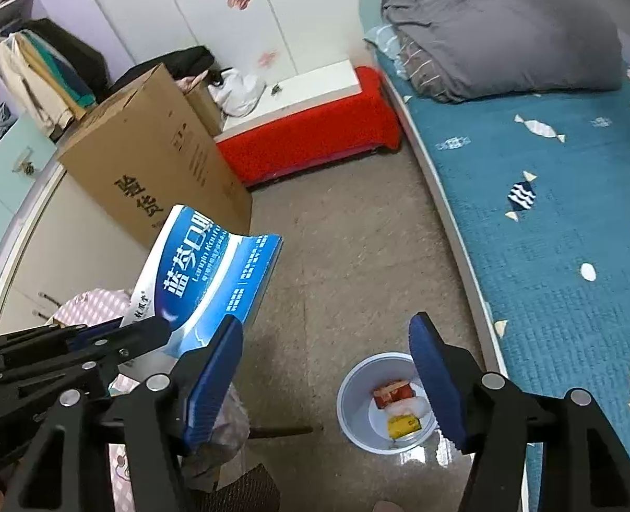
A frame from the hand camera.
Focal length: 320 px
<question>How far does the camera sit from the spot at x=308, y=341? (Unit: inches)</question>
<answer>43.2 in</answer>
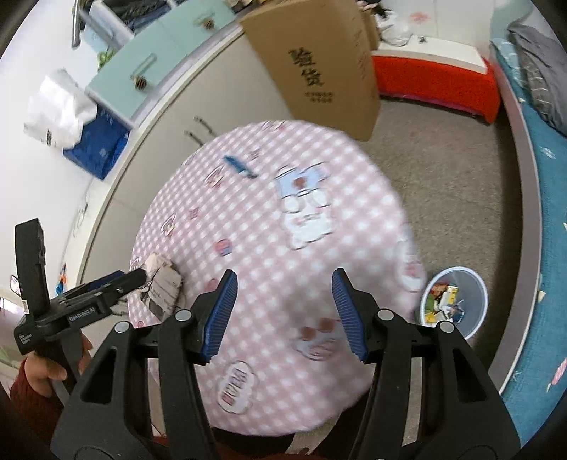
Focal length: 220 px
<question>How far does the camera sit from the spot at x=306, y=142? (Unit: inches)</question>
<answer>13.5 in</answer>
